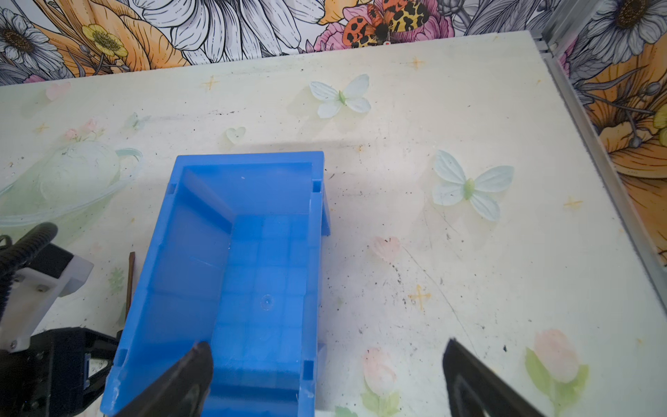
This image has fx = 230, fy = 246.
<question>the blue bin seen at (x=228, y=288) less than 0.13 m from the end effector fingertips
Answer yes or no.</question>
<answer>no</answer>
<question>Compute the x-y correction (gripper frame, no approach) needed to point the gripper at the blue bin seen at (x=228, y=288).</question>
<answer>left: 0.122 m, down: 0.118 m</answer>
